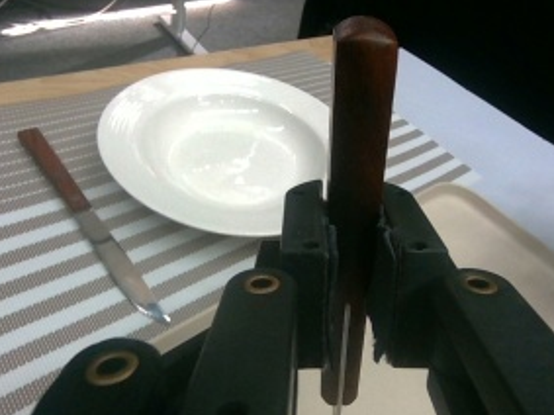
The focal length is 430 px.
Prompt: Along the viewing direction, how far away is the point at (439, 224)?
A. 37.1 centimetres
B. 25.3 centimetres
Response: A. 37.1 centimetres

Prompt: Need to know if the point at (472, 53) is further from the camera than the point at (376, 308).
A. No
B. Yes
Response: B. Yes

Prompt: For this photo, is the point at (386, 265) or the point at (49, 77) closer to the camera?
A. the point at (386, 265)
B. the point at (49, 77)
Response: A. the point at (386, 265)

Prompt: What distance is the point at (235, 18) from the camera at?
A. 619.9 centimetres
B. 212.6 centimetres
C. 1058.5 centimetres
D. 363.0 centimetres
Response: B. 212.6 centimetres

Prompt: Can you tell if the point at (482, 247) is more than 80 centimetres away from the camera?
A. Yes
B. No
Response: B. No

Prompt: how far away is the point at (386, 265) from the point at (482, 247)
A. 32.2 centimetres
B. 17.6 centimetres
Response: A. 32.2 centimetres

